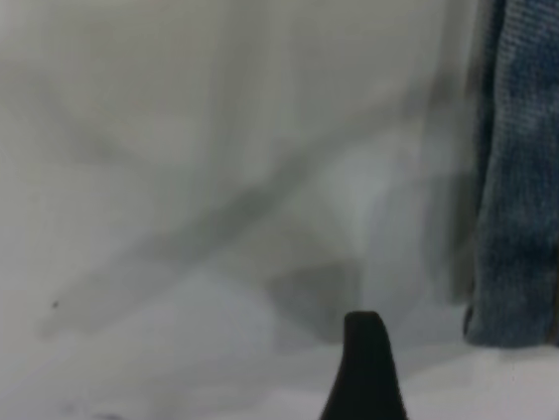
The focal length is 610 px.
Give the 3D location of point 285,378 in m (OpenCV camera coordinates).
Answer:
(0.001, 0.038, 0.135)

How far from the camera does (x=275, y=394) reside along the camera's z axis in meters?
0.14

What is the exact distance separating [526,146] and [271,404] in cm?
7.7

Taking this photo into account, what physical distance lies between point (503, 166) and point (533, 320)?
0.04m

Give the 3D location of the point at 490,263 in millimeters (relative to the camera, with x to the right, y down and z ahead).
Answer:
(43, 11, 125)

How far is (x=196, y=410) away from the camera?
0.14 metres

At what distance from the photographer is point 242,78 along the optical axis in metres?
0.11

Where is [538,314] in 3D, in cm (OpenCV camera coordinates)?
(5.5, 2.2, 12.8)

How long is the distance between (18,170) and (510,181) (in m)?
0.09

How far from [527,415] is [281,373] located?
6.3cm

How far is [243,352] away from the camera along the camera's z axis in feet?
0.43

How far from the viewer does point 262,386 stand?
0.444ft

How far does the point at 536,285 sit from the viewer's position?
126mm

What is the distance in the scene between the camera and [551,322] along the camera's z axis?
12.9cm

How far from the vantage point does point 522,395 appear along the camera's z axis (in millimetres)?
145

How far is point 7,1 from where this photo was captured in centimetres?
9.9
